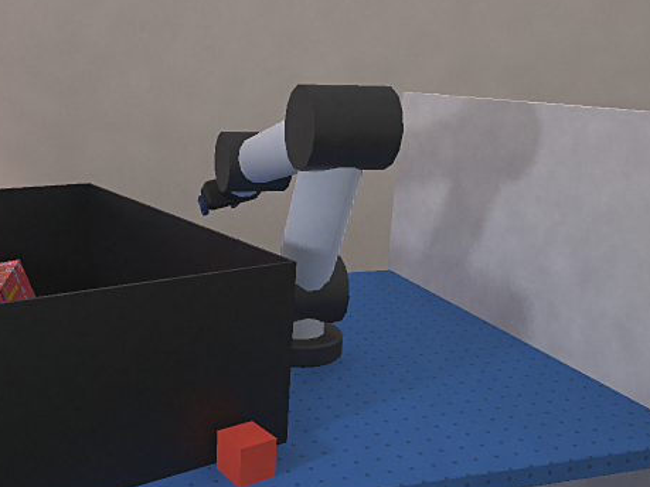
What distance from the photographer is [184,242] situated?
3.279 feet

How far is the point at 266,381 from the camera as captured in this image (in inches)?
32.37

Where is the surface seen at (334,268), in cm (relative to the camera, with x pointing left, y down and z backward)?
(-1.4, 3.7, -110.0)

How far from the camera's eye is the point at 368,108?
0.923 meters

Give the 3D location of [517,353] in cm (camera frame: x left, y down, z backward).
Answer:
(-29.9, 17.3, -120.9)

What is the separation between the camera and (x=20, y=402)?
2.100 feet

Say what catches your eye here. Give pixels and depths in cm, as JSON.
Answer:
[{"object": "block", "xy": [245, 453], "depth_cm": 75.2}]

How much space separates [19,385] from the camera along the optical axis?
636 mm

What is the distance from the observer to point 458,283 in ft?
4.685

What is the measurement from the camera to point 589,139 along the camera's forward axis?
1124 millimetres

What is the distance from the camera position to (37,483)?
0.667 meters
